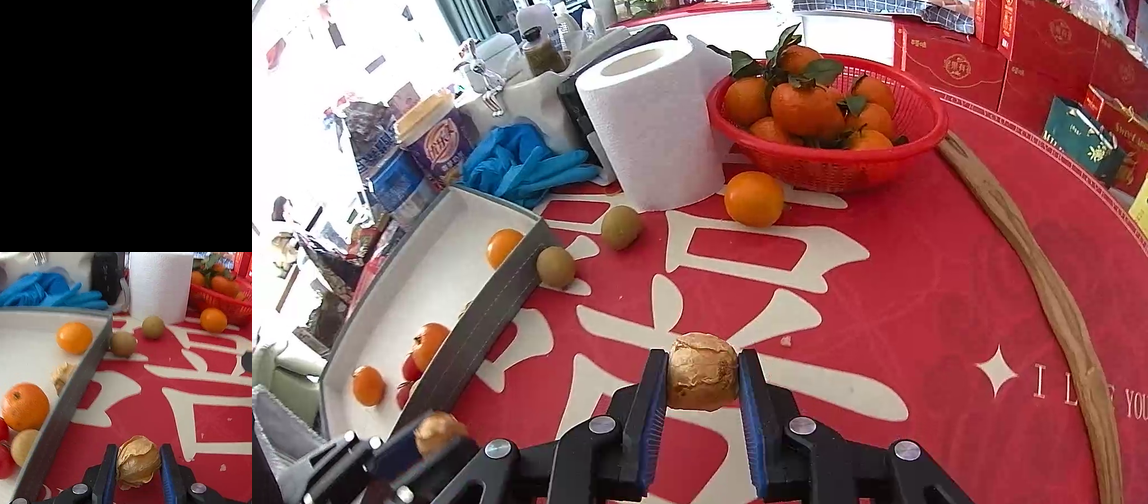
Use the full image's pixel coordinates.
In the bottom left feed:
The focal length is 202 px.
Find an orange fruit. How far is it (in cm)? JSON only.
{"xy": [74, 337], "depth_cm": 18.1}
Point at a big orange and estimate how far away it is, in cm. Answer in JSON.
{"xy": [24, 406], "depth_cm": 12.3}
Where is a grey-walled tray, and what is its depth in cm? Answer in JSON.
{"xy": [77, 385], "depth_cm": 14.9}
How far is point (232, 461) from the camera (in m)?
0.138
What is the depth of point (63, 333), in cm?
18.0
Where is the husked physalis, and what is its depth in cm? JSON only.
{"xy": [138, 462], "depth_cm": 10.4}
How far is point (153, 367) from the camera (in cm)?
19.7
